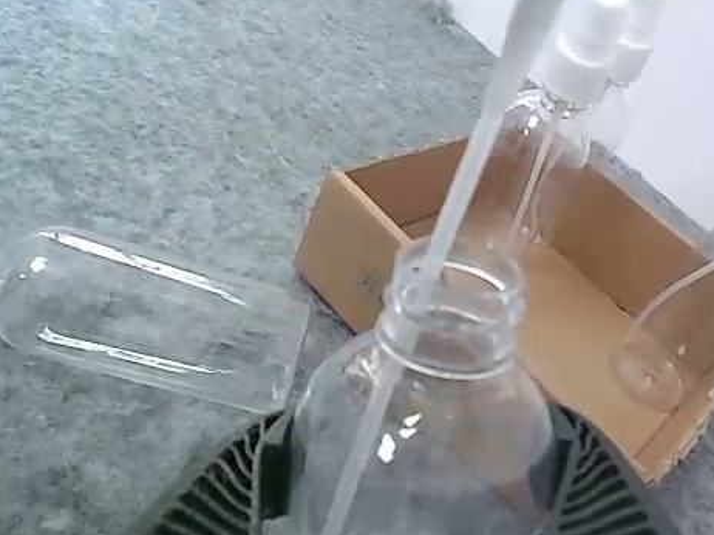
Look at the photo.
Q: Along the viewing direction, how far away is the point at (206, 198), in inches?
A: Looks like 12.6 in.
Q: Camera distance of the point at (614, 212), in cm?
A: It's roughly 34.7 cm from the lens.
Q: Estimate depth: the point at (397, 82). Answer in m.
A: The point at (397, 82) sits about 0.465 m away.
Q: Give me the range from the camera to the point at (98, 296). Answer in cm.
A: The camera is 26.3 cm from the point at (98, 296).
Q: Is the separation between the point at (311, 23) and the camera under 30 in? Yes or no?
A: Yes
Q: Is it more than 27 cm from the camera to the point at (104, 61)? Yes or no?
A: Yes
